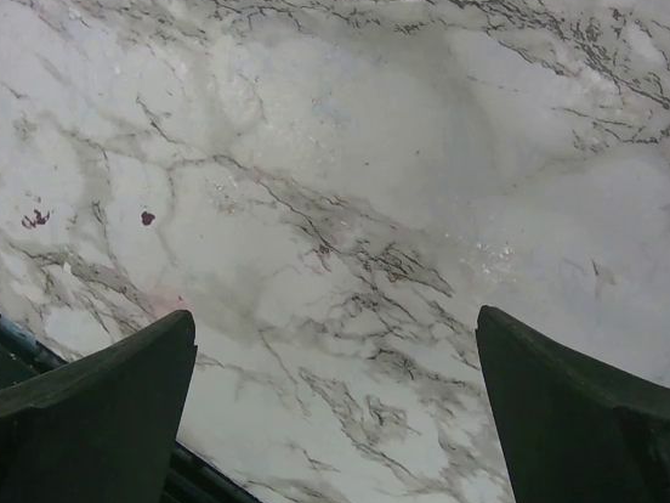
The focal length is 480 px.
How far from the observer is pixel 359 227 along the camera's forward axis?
23.3cm

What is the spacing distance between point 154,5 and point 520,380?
8.91 inches

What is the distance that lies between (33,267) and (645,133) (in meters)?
0.35

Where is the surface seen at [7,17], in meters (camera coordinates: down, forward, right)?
(-0.121, 0.253, -0.170)

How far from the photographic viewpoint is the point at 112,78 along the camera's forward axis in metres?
0.25

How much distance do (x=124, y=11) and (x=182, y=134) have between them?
0.203 feet

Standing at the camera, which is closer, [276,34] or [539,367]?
[539,367]

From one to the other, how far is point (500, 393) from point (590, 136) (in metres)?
0.12

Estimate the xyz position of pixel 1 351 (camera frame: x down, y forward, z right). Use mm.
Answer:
(74, 355, -244)

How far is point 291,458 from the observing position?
0.30 meters

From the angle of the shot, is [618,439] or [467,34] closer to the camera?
[618,439]

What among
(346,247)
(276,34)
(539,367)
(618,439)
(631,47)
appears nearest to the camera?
(618,439)

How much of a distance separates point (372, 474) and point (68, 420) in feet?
0.78

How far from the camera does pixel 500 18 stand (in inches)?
7.25

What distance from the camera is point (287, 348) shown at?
0.893 ft

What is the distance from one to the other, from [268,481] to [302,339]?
0.12 metres

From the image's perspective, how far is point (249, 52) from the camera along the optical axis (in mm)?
220

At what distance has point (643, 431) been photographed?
2.40 inches

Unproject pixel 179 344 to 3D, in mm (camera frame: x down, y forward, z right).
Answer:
(26, 135, -44)

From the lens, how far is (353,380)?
0.872ft

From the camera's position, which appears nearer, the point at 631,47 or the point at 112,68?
the point at 631,47

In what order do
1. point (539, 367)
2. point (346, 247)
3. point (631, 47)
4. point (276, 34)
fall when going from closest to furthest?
point (539, 367) → point (631, 47) → point (276, 34) → point (346, 247)

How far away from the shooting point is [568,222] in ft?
0.66
